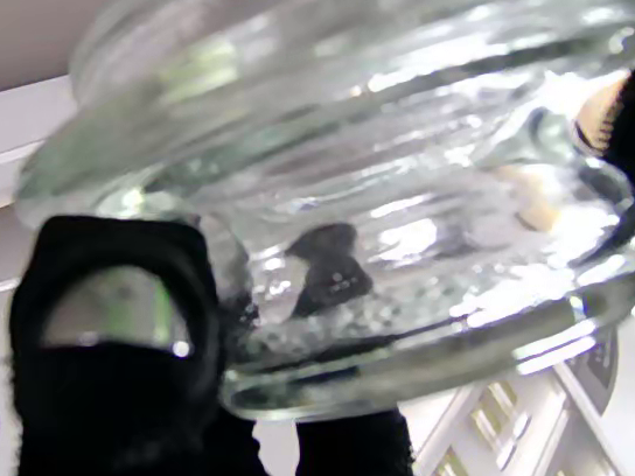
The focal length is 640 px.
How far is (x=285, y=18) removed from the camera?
71mm

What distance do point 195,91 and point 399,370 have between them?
48mm

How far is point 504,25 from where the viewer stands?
74 millimetres

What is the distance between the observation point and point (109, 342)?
0.057m

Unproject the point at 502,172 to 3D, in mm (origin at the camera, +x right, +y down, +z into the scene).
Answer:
(23, -9, 89)

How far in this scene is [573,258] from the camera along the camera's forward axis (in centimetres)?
9.4

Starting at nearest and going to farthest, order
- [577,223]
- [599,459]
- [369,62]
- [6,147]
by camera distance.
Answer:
[369,62], [577,223], [6,147], [599,459]

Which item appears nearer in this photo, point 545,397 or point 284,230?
point 284,230

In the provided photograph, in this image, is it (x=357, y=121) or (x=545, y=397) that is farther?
(x=545, y=397)

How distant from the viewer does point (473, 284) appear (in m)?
0.092

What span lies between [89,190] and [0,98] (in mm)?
513

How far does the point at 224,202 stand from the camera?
82 millimetres

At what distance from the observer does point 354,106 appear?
0.247 feet

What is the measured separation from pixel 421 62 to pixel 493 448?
0.732m

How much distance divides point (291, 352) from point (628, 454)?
991 millimetres

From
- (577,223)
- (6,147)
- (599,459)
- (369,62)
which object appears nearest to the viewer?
(369,62)

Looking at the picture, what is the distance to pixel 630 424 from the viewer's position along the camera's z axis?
100.2 cm

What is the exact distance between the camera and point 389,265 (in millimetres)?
91

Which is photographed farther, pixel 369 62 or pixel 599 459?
pixel 599 459

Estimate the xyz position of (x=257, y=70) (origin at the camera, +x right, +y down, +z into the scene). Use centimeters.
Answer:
(-0.7, -1.9, 7.2)

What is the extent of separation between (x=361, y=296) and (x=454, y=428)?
663 millimetres

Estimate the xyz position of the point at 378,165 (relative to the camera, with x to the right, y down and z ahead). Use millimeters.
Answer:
(7, -9, 84)

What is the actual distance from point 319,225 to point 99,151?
0.102 ft
